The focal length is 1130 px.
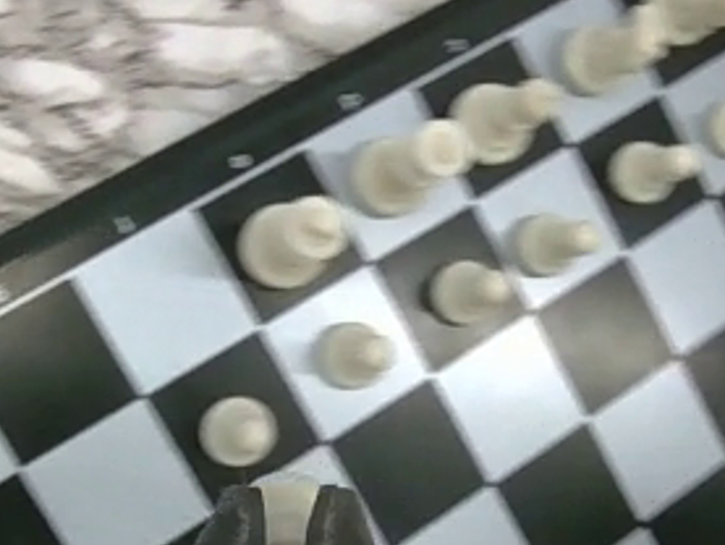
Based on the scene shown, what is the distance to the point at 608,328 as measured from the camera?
11.66 inches

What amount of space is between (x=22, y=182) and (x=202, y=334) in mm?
57

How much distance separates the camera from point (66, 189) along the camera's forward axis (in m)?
0.273

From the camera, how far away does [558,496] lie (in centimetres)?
28.8

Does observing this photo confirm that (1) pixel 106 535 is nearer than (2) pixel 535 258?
Yes

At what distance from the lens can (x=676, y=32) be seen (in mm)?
303

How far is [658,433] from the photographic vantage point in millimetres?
298

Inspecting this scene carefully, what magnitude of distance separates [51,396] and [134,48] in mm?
88

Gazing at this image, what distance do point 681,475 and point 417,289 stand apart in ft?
0.293

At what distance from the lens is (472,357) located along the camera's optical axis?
28.3 cm

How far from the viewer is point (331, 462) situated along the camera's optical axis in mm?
270

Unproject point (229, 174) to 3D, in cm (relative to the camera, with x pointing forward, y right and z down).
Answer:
(26.9, -3.1, -2.2)

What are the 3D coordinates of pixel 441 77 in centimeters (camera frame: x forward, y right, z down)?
(28.7, 1.9, -4.8)

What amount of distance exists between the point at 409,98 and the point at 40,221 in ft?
0.308

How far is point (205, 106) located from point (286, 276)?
5.2 centimetres

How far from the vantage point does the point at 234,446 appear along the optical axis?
259mm

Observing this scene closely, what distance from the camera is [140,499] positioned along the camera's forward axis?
0.255 meters

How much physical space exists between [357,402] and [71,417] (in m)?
0.067

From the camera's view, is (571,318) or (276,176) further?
(571,318)

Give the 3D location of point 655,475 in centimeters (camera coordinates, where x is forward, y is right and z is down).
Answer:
(29.7, 7.7, 5.4)
